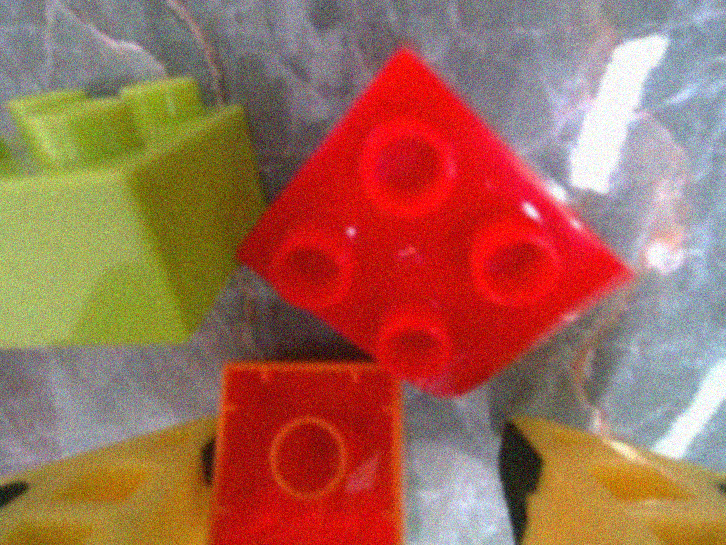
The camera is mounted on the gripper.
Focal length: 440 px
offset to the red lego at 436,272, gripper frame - right by 1 cm / up by 5 cm / back by 2 cm
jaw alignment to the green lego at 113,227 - left by 2 cm / up by 6 cm
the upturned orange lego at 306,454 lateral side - left
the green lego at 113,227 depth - 4 cm
